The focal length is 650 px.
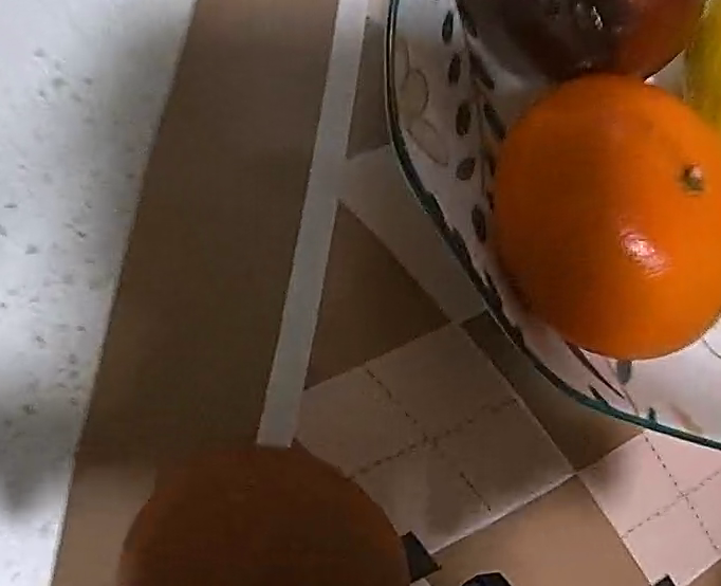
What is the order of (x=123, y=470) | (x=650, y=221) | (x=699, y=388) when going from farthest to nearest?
(x=699, y=388) > (x=123, y=470) > (x=650, y=221)

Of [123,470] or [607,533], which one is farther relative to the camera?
[607,533]

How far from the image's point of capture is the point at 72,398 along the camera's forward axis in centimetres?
14.0

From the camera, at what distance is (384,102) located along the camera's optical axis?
0.568 feet

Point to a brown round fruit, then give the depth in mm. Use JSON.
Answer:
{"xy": [261, 583], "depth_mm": 99}

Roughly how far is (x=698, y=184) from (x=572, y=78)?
0.041m

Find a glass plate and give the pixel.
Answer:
(705, 429)

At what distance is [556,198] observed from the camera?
0.402 ft

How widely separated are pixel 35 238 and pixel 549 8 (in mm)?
135

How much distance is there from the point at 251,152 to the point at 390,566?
0.105 metres

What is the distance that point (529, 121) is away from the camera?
0.132 m

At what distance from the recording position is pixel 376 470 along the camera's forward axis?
15.1cm

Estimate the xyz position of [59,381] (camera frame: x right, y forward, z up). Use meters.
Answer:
(-0.071, 0.141, -0.020)

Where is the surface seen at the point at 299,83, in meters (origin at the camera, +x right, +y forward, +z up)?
(-0.014, 0.169, 0.057)

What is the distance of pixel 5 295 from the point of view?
0.143 m

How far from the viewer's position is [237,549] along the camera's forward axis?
0.100m

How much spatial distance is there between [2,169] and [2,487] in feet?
0.273

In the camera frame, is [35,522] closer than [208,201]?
Yes

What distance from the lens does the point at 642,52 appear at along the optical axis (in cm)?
13.5
